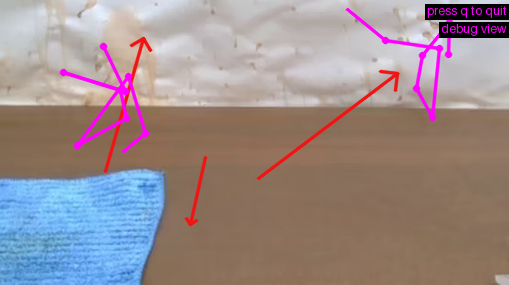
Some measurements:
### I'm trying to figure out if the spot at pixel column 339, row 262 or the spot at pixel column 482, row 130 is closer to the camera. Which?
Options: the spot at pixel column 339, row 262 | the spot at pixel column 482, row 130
the spot at pixel column 339, row 262

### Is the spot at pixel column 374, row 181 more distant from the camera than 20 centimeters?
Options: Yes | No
Yes

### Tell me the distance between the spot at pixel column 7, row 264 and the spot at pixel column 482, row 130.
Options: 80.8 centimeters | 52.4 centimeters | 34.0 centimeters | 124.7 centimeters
52.4 centimeters

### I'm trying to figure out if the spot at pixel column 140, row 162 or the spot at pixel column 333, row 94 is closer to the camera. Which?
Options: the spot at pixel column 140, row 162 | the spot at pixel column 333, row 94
the spot at pixel column 140, row 162

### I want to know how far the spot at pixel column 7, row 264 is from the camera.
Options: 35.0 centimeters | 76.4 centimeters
35.0 centimeters

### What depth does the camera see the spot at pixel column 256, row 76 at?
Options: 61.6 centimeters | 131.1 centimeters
61.6 centimeters

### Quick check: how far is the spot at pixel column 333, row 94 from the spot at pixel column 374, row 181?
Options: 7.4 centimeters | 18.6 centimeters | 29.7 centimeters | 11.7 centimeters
18.6 centimeters

